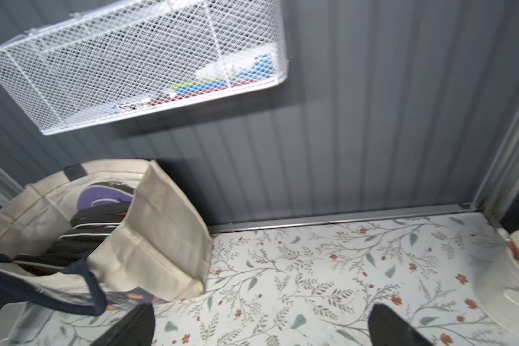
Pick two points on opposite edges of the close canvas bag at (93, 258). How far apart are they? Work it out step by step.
True span ≈ 29.4 cm
Edges: (76, 166), (103, 311)
Span in pixels = √((103 − 76)² + (311 − 166)²) = 147 px
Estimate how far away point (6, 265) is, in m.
0.334
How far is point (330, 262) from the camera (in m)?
0.470
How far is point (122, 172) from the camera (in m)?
0.470
